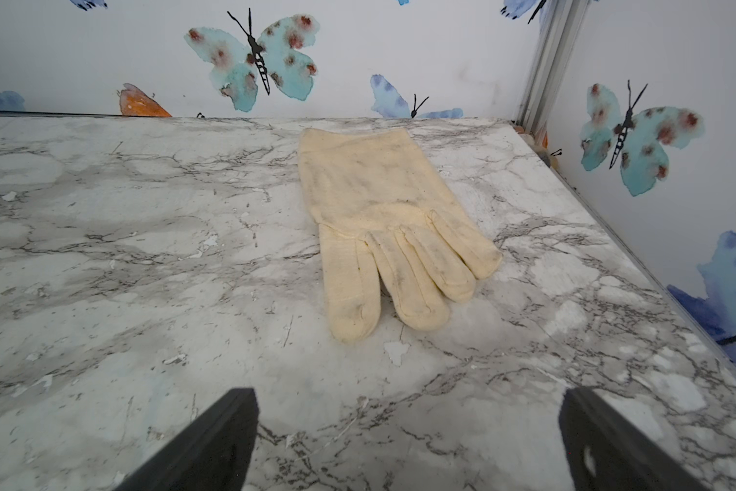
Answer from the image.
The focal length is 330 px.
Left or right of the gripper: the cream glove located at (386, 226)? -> Left
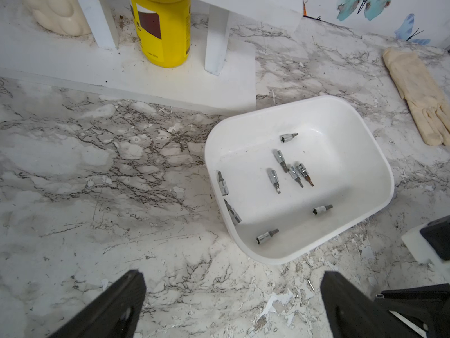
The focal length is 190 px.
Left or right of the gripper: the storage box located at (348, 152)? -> Right
